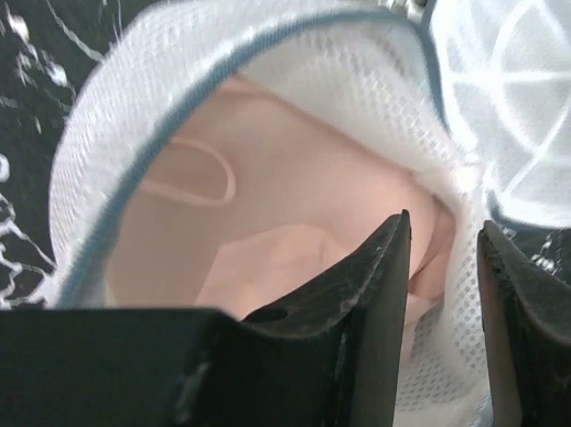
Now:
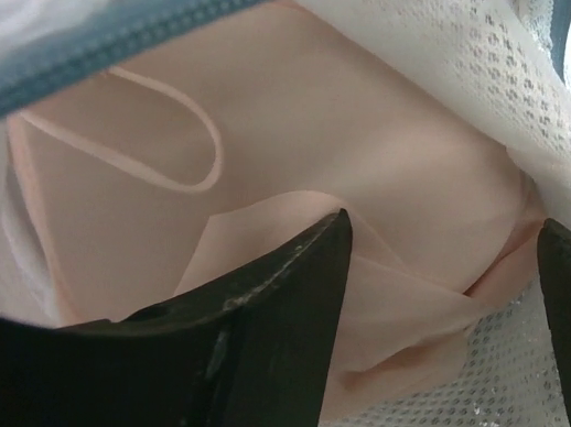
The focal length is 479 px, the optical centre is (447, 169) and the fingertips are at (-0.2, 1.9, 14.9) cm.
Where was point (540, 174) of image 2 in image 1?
[434, 186]
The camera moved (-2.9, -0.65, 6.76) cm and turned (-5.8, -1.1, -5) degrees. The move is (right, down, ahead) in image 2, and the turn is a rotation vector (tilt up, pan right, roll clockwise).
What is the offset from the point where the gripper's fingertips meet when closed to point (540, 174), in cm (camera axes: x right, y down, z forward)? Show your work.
In image 1: (434, 186)
Lens distortion: small
With the camera's turn undone = (434, 186) rotated by (5.8, 1.1, 5) degrees = (444, 137)
Disparity in x = 444 − 540 = -96 px
Pixels from centre = 444 − 447 = -3 px
Depth = (focal length × move right − pixels from centre × move ahead) / disparity = (479 × (-2.9) − (-3) × 6.76) / (-96) = (-1389.1 − (-20.28)) / (-96) = -1368.82 / (-96) = 14.3 cm
Right of the camera = (x − centre x) × depth / focal length = (540 − 447) × 14.3 / 479 = 2.8 cm
Down from the camera = (y − centre y) × depth / focal length = (174 − 169) × 14.3 / 479 = 0.1 cm
From the fingertips = (right, down, depth) − fingertips = (2.8, 0.1, 14.3) − (-0.2, 1.9, 14.9) = (3.0, -1.8, -0.6) cm
Between the fingers? maybe
